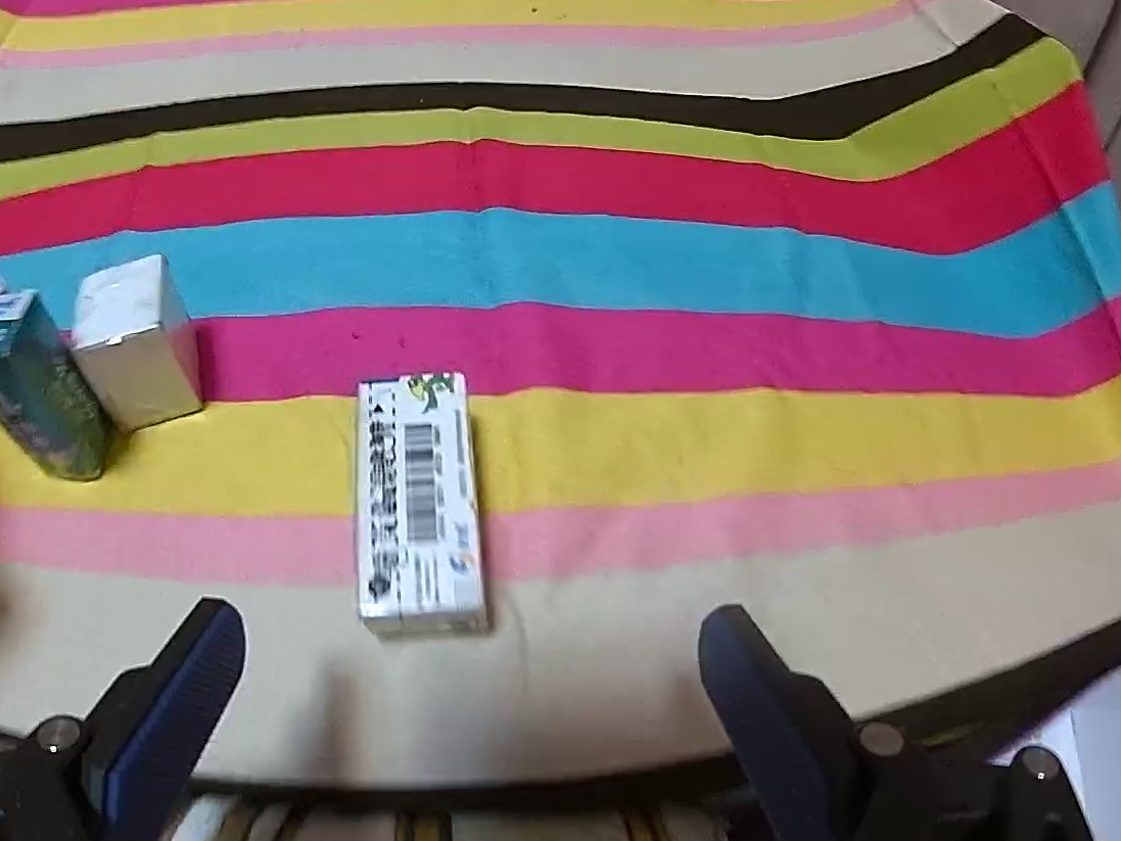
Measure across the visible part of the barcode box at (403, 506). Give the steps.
Actual size ≈ 3.2 cm
Edge pixels: (356, 511), (475, 500)
Apparent size = √((475 - 356)² + (511 - 500)²) = 120 px
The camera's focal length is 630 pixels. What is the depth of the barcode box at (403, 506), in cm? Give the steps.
Distance = focal length × actual size / apparent size = 630 × 3.2 / 120 = 16.8 cm
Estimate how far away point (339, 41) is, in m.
0.384
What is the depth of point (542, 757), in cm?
15.3
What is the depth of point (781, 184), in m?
0.311
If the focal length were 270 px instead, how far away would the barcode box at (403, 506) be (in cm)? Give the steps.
Distance = focal length × actual size / apparent size = 270 × 3.2 / 120 = 7.2 cm
